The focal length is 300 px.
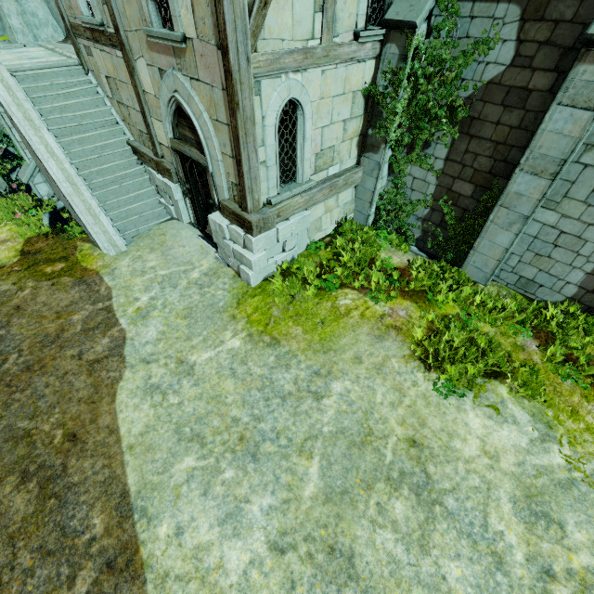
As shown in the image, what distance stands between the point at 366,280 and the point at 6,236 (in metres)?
11.1

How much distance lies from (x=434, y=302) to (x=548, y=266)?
8.70ft

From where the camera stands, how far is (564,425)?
5.08 metres

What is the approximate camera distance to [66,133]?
355 inches

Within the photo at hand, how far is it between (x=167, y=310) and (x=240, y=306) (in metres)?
1.78

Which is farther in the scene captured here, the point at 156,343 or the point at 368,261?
the point at 368,261

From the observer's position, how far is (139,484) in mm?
4754

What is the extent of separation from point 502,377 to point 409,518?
3.14 meters

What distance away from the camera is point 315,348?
21.2ft

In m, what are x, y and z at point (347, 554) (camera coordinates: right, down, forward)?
(0.71, 3.61, 4.17)

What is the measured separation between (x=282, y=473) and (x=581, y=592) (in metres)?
4.10

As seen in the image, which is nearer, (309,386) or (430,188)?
(309,386)

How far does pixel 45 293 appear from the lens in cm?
761

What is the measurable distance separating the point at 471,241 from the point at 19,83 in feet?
44.0

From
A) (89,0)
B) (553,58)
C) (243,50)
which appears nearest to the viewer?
(243,50)

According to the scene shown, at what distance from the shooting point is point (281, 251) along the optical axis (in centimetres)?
774

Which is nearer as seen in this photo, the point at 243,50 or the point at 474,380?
the point at 243,50

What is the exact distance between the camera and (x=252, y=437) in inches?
206

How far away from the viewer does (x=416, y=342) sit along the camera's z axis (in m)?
6.19

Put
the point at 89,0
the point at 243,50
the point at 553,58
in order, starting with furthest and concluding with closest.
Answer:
the point at 89,0
the point at 553,58
the point at 243,50

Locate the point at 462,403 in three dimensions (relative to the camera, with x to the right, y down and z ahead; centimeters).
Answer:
(304, 195, 544)

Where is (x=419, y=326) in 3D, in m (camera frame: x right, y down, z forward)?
(2.60, 0.62, 6.27)

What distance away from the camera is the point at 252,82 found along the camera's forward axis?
5.12 metres
